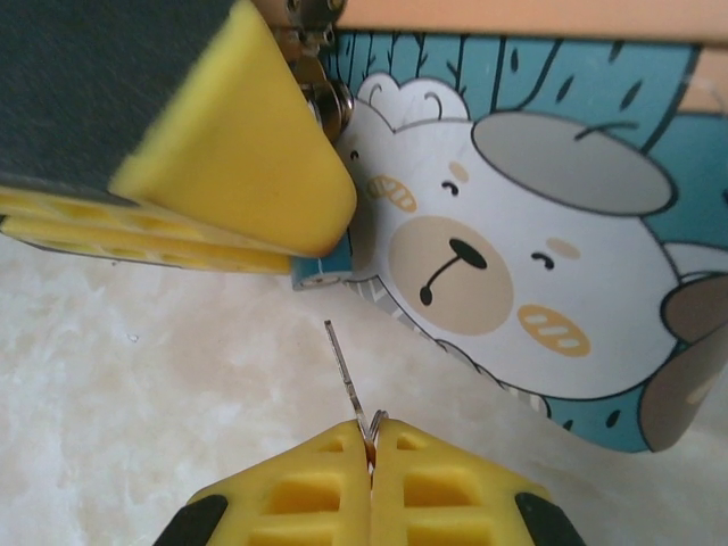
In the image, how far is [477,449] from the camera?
160mm

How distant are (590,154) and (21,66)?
73mm

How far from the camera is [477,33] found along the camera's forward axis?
68 mm

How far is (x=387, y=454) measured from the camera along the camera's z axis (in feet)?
0.249

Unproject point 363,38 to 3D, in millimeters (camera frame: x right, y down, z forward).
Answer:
(0, -47, 88)

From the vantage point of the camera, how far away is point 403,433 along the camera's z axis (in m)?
0.084

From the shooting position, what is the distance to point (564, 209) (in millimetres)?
64

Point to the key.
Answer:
[344,369]

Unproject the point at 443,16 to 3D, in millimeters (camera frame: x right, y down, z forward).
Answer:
(13, -43, 73)

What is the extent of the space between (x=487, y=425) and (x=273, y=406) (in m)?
0.085

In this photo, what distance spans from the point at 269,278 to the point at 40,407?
4.78 inches

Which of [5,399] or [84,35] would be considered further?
[5,399]

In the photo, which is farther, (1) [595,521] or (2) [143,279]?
(2) [143,279]

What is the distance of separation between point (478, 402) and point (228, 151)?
5.40 inches

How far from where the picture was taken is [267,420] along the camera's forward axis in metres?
0.182

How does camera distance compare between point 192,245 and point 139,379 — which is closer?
point 192,245

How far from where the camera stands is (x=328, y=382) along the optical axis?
186 mm

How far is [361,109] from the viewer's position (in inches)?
3.61
